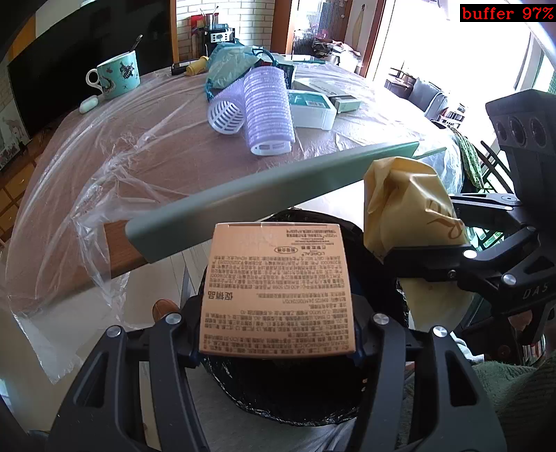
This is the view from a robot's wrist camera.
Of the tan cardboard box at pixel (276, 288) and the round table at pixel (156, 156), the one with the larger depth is the round table.
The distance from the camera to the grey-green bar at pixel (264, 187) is 5.2 inches.
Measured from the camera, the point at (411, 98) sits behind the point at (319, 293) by 71.1 inches.
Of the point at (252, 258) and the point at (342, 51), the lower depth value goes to the point at (252, 258).
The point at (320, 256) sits 3.3 inches from the camera.
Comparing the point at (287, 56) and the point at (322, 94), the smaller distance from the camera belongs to the point at (322, 94).
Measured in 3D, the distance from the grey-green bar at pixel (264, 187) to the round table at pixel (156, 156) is 4.4 inches.
